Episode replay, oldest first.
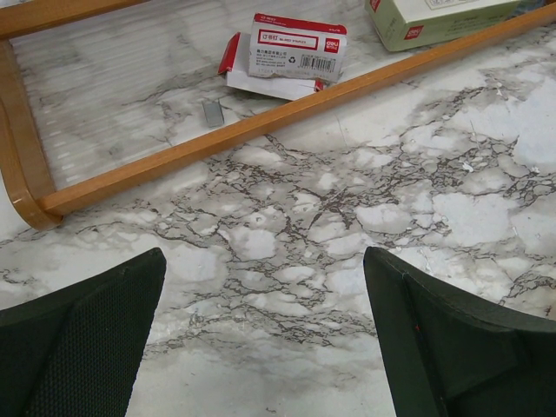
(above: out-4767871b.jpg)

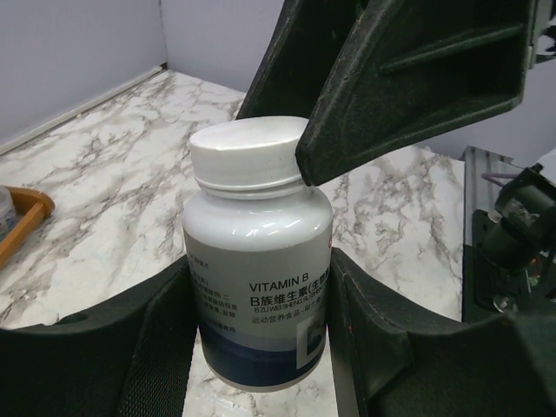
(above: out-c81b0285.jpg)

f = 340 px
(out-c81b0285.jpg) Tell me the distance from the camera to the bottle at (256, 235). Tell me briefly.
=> The bottle at (256, 235) is at a depth of 9.4 cm.
